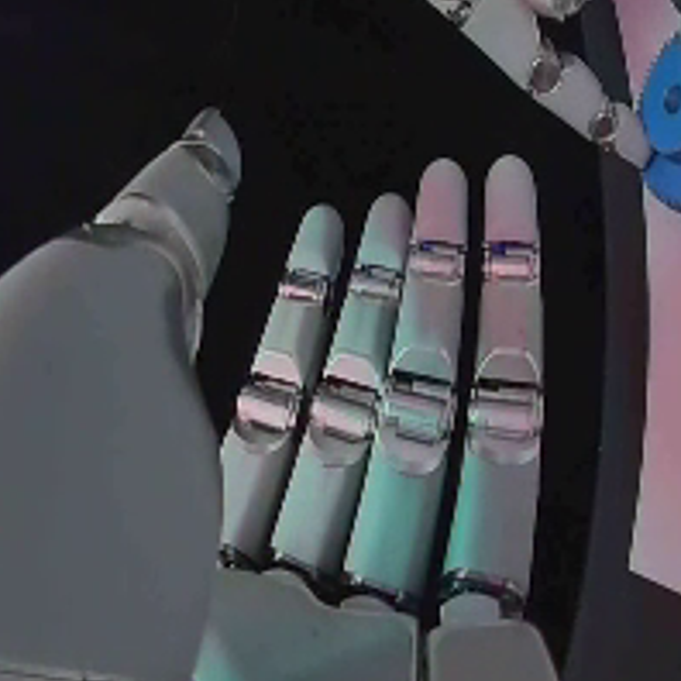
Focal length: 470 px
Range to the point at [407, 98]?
493 mm

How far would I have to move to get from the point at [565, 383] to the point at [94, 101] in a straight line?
612 mm

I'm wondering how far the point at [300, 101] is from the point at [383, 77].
94 mm

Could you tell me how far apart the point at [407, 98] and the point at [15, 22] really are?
586 mm

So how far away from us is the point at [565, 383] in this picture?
494 mm

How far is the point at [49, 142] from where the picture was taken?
500 mm

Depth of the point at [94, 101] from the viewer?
504 mm

